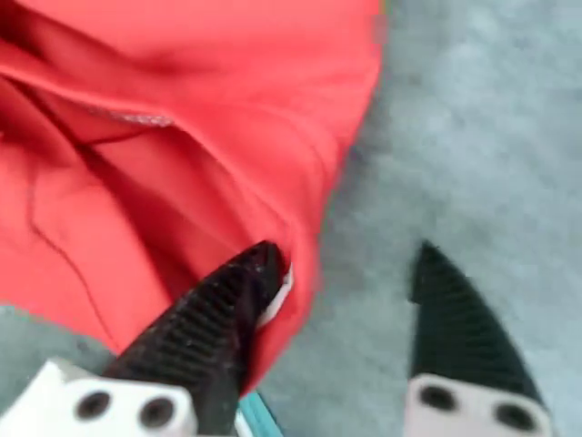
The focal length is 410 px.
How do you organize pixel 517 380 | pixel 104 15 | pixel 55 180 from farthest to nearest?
1. pixel 55 180
2. pixel 104 15
3. pixel 517 380

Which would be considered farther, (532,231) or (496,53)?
(532,231)

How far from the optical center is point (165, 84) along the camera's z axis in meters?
0.113

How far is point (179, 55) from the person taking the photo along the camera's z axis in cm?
10.8

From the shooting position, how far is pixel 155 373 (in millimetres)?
82

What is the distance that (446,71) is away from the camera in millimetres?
117

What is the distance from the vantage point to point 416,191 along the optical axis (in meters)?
0.134

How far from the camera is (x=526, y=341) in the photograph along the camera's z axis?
16.7 cm

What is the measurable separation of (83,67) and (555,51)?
0.129 meters

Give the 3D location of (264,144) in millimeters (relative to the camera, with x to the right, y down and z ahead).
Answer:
(-6, -19, 113)

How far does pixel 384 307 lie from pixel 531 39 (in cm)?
9.9

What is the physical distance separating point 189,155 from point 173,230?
0.026 m

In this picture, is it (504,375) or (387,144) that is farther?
(387,144)

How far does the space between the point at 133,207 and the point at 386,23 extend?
0.299 ft

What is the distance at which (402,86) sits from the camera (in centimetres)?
11.8

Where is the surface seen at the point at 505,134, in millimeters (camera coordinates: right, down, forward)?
(67, -24, 126)

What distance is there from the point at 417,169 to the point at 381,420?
124 millimetres

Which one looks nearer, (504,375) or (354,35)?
(504,375)

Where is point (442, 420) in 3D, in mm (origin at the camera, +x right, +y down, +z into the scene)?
(27, 35, 71)

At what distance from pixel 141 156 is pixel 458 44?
96 millimetres

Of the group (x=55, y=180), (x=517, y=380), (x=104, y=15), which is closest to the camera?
(x=517, y=380)

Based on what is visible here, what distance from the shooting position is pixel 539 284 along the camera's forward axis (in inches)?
6.03

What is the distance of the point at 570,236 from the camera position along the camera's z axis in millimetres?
143
